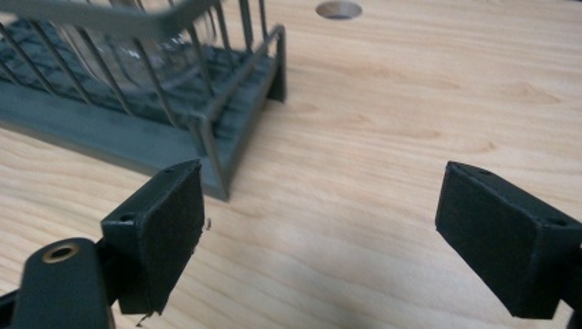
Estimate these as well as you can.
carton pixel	can't see any carton
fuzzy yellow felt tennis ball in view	no
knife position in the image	no knife in view
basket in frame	yes
